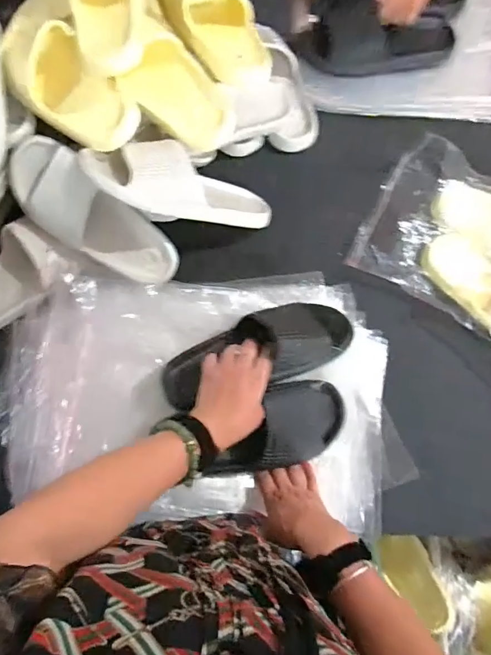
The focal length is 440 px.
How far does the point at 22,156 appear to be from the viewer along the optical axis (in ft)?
1.982

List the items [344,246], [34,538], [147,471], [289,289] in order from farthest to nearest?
[344,246]
[289,289]
[147,471]
[34,538]

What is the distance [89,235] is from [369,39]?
0.590 m

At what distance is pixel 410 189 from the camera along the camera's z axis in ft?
2.527

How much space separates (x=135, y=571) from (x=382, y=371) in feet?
1.591

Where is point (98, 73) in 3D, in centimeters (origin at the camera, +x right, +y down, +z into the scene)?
(-19.4, -32.8, 58.3)

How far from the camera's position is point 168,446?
0.441 meters

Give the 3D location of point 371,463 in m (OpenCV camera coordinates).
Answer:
(0.173, 0.194, 0.626)

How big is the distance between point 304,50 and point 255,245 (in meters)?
0.366

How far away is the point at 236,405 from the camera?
510mm

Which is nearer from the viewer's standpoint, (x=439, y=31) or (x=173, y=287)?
(x=173, y=287)

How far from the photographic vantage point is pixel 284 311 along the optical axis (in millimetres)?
612

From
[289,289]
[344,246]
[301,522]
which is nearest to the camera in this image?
[301,522]

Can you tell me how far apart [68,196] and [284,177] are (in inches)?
14.41

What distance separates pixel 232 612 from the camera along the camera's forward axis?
26.5 centimetres

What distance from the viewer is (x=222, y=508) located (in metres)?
0.594

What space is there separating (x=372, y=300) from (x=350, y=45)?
45.3 centimetres

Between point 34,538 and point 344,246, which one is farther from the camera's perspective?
point 344,246

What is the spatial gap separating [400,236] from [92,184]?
47.3cm

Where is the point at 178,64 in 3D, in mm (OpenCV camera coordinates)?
(-94, -351, 614)

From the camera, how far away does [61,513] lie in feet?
1.153

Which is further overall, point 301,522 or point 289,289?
point 289,289

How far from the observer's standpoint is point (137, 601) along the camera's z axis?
25.4cm
